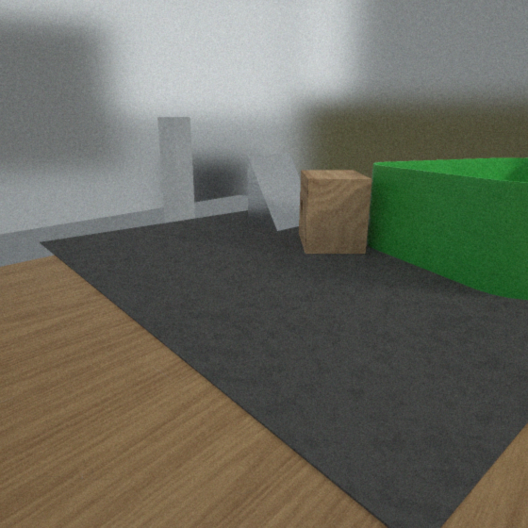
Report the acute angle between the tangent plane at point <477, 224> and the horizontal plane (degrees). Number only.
90
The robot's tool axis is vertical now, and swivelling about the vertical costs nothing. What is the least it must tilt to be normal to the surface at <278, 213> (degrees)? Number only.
58
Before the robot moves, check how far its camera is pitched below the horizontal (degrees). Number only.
18
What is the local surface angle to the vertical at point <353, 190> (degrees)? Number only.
0
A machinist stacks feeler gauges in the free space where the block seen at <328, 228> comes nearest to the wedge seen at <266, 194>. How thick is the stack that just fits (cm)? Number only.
2.3
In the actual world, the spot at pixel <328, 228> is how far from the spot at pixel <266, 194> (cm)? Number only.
12.1
